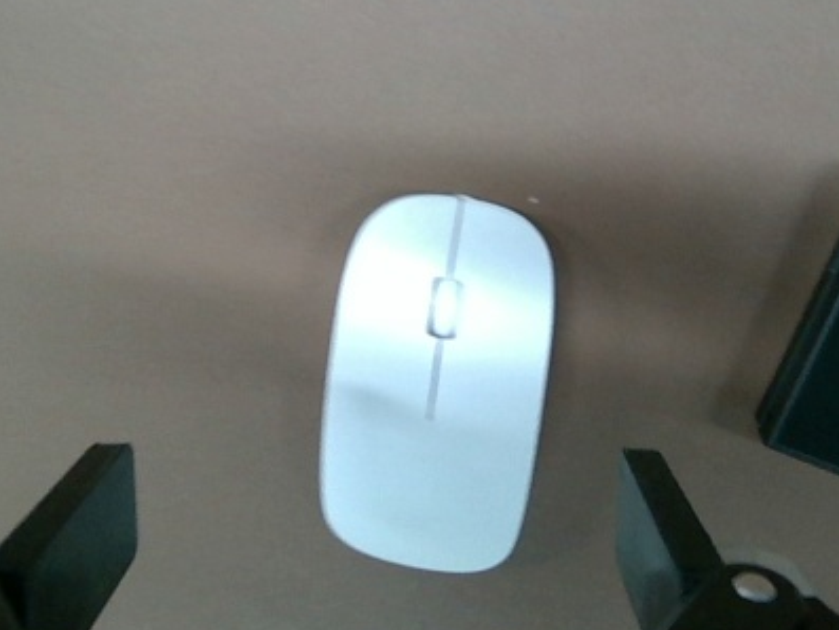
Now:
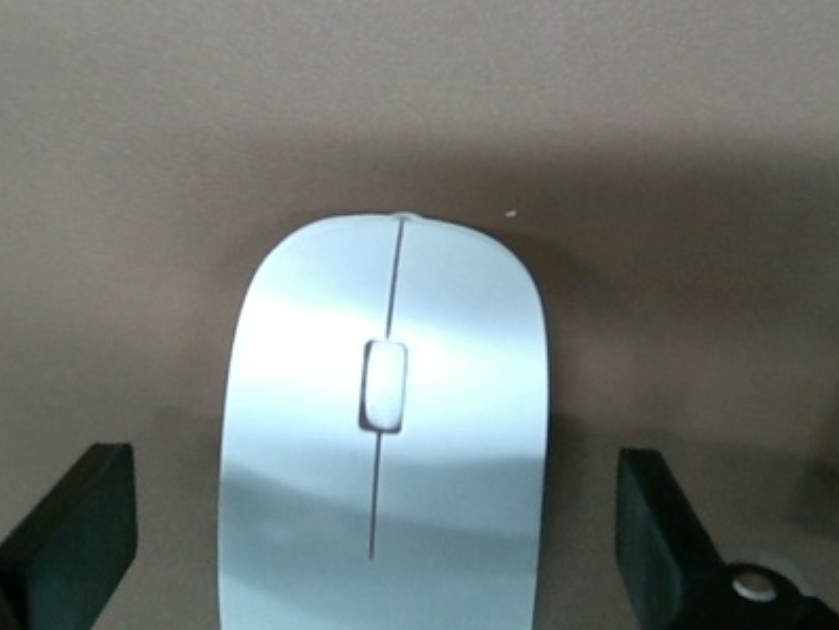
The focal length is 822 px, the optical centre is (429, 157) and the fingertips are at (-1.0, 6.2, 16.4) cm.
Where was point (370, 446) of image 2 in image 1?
[433, 348]
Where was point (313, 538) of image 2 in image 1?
[390, 416]
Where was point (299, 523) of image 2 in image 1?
[381, 407]
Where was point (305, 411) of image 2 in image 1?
[390, 329]
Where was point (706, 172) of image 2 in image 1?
[667, 179]
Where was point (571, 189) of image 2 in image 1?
[576, 185]
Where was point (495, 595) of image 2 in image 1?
[508, 459]
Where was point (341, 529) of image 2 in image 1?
[409, 410]
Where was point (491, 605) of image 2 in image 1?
[504, 473]
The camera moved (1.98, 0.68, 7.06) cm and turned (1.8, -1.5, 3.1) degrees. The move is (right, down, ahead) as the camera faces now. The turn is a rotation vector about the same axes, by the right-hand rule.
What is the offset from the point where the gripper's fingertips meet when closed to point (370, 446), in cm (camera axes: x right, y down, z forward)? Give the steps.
Match in image 1: (433, 348)
Lens distortion: small
Corrected for the turn = (433, 348) rotated by (-1.8, 1.5, -3.1) degrees = (466, 374)
Shift in x = 466 − 370 = 96 px
Pixels from centre = 466 − 429 = 37 px
Depth = (focal length × move right − pixels from centre × move ahead) ÷ shift = (822 × 1.98 − 37 × 7.06) ÷ 96 = (1627.56 − 261.22) ÷ 96 = 1366.34 ÷ 96 = 14.2 cm
Right of the camera = (x − centre x) × depth ÷ focal length = (370 − 429) × 14.2 ÷ 822 = -1.0 cm
Down from the camera = (y − centre y) × depth ÷ focal length = (446 − 157) × 14.2 ÷ 822 = 5.0 cm
Offset = (right, down, depth) − fingertips = (-1.0, 5.0, 14.2) − (-1.0, 6.2, 16.4) = (0.0, -1.2, -2.2) cm
Would the fingertips close on that exact spot? maybe
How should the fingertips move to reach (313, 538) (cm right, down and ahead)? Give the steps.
Match in image 1: (390, 416)
Lens distortion: small
Corrected for the turn = (390, 416) rotated by (-1.8, 1.5, -3.1) degrees = (426, 446)
Shift in x = 426 − 313 = 113 px
Pixels from centre = 426 − 429 = -3 px
Depth = (focal length × move right − pixels from centre × move ahead) ÷ shift = (822 × 1.98 − (-3) × 7.06) ÷ 113 = (1627.56 − (-21.18)) ÷ 113 = 1648.74 ÷ 113 = 14.6 cm
Right of the camera = (x − centre x) × depth ÷ focal length = (313 − 429) × 14.6 ÷ 822 = -2.1 cm
Down from the camera = (y − centre y) × depth ÷ focal length = (538 − 157) × 14.6 ÷ 822 = 6.8 cm
Offset = (right, down, depth) − fingertips = (-2.1, 6.8, 14.6) − (-1.0, 6.2, 16.4) = (-1.1, 0.6, -1.8) cm
Would the fingertips close on that exact spot? yes
